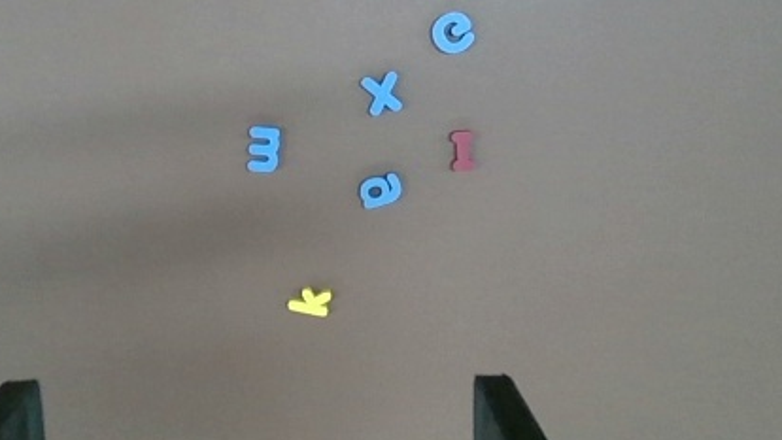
Query: aim check on the curled blue letter @ column 382, row 189, tolerance 3.7 cm
Result: No.
Query: If the end effector travels 90 cm straight along where it's pointed, does it stop short of the curled blue letter @ column 382, row 189?
Result: No.
